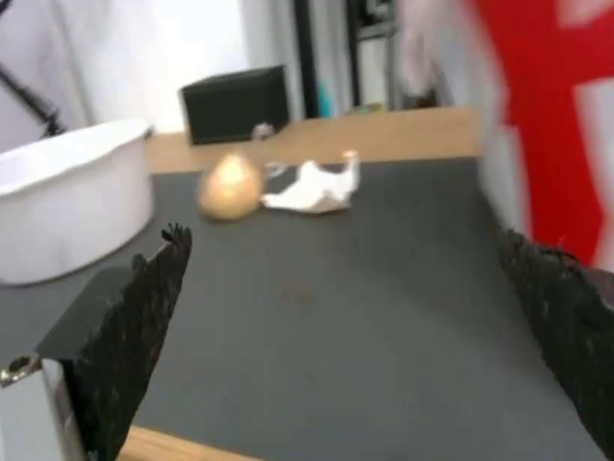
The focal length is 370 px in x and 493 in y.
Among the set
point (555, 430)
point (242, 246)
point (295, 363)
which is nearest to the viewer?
point (555, 430)

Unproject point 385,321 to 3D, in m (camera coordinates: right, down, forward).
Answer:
(0.058, 0.051, 0.271)

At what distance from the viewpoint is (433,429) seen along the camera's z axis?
0.198 m

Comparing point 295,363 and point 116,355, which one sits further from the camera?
point 295,363

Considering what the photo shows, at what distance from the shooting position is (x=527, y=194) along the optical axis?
0.209 m

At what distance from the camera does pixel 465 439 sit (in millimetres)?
191

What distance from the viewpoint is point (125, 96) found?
0.994 m

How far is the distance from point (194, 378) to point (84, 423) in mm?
198

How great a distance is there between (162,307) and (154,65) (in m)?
0.957

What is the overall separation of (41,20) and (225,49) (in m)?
0.522

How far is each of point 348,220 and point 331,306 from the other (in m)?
0.125

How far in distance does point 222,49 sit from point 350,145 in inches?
16.75

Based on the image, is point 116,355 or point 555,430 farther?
point 555,430

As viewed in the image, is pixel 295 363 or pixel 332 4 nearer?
pixel 295 363

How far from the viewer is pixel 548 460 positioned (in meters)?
0.175

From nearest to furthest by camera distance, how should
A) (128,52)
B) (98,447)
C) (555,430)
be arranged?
(98,447) → (555,430) → (128,52)

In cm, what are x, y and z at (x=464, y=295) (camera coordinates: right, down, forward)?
(12.0, 3.7, 27.5)

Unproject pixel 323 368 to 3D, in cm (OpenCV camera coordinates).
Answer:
(1.1, 7.0, 24.6)

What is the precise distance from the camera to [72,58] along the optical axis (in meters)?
1.014

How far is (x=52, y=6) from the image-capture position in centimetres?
95.7

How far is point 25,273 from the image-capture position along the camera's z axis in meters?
0.390

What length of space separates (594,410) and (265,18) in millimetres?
974

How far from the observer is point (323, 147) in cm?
63.4
